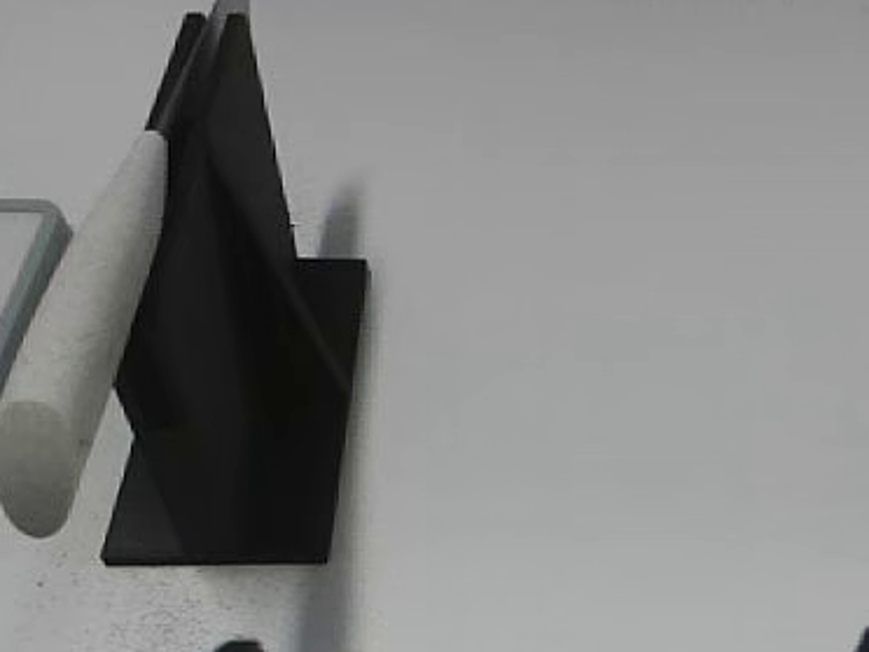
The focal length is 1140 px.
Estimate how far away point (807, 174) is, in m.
0.541
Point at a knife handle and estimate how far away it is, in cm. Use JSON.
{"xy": [68, 358], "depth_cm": 26.3}
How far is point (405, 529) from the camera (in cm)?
41.6
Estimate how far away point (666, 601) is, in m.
0.400
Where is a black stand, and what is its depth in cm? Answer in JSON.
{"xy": [239, 363], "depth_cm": 39.4}
